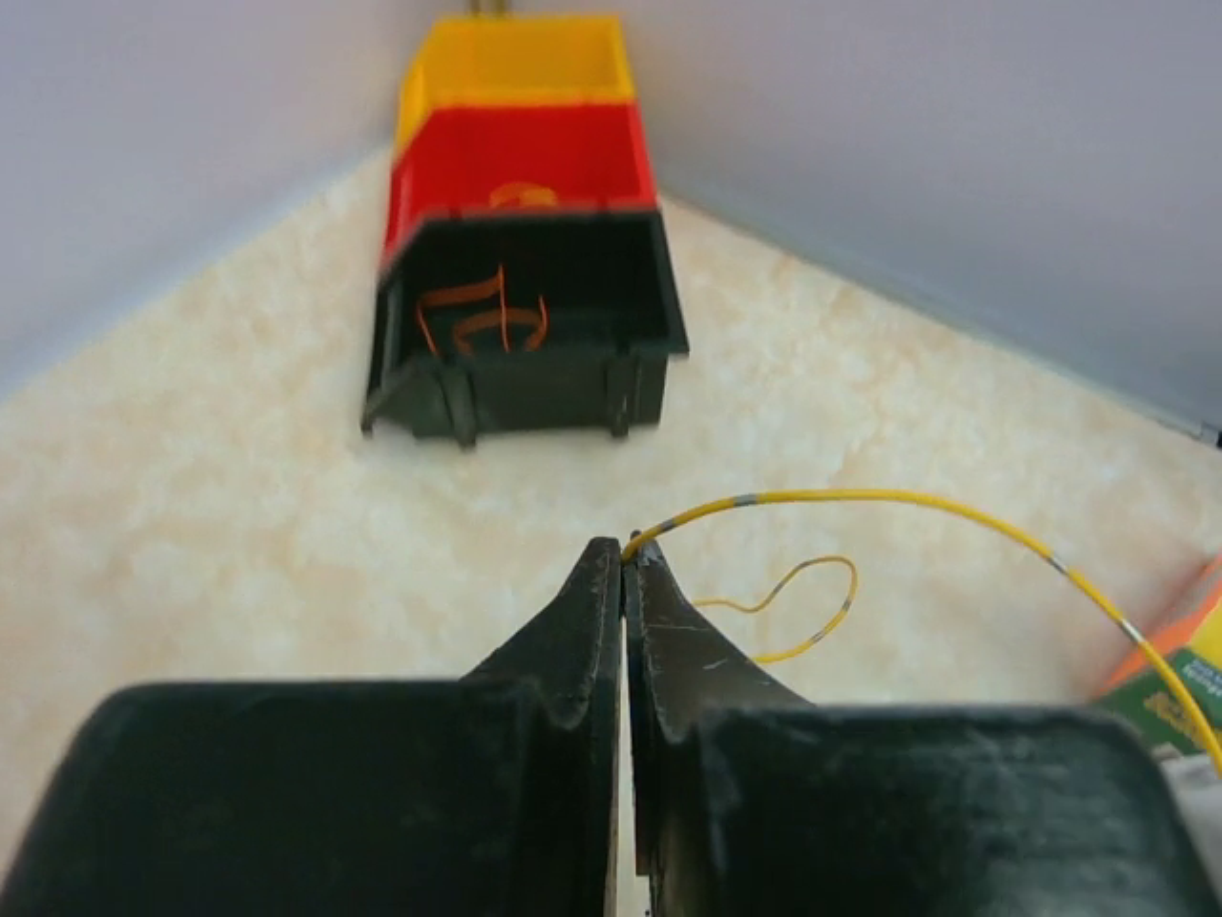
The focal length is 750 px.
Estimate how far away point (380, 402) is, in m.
0.402
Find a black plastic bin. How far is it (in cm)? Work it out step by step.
Pixel: (600, 272)
Endpoints: (517, 215), (526, 429)
Apparent size = sqrt((526 - 517)**2 + (429 - 215)**2) = 214 px
Physical size ~ 12.8 cm
Depth = focal length * physical size / apparent size = 750 * 12.8 / 214 = 44.9 cm
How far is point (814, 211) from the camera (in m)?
0.591
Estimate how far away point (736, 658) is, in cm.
8.6
